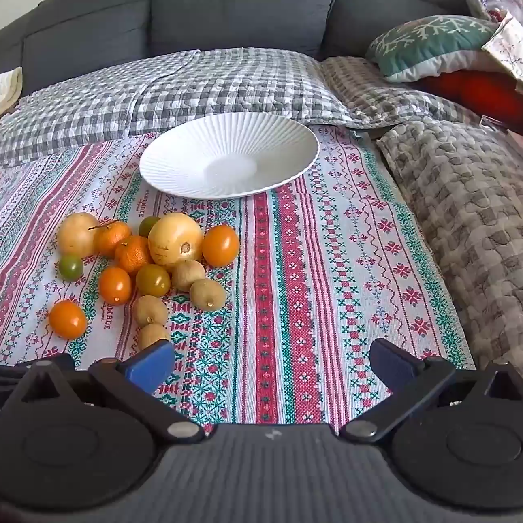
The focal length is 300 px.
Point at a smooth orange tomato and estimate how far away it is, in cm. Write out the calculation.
Position in the image: (221, 242)
Opposite edges: (213, 227), (227, 265)
Size in pixels = √((227 − 213)² + (265 − 227)²) = 40 px
Physical size ≈ 3.5 cm
Distance from the camera = focal length × physical size / size in pixels = 300 × 3.5 / 40 = 26.2 cm
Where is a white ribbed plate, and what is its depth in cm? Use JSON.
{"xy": [221, 156], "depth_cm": 37.6}
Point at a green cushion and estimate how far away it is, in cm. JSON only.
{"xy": [437, 44], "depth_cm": 35.5}
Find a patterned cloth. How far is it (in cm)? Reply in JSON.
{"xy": [522, 284], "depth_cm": 18.7}
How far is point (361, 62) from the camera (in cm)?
65.3
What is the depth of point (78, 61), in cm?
69.3
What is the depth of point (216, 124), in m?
0.39
